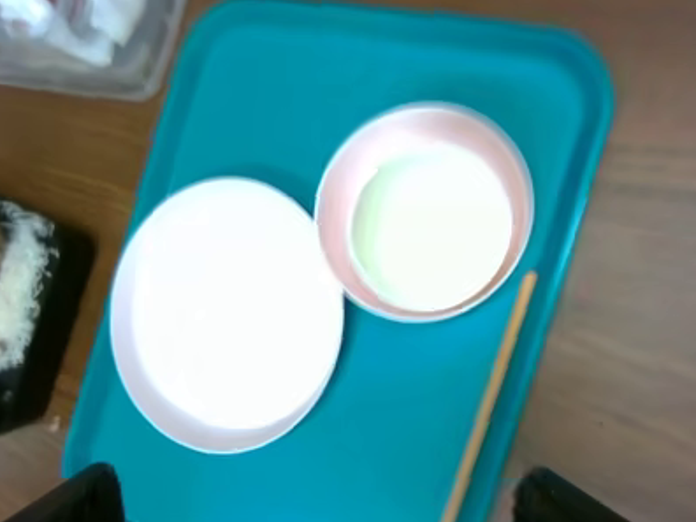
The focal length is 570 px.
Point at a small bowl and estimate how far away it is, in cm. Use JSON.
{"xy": [426, 218], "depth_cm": 35.3}
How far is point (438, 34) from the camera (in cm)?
36.4
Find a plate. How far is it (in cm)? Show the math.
Location: (225, 313)
Edges: (175, 193), (273, 440)
Size in the image = sqrt((273 - 175)**2 + (440 - 193)**2) = 266 px
True size ~ 19.1 cm
Distance from the camera = focal length * true size / size in the image = 570 * 19.1 / 266 = 40.9 cm
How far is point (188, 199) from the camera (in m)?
0.419
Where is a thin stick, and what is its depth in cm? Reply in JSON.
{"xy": [480, 413], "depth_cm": 33.9}
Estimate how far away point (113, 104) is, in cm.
47.9
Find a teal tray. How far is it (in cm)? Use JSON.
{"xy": [533, 78], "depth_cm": 34.2}
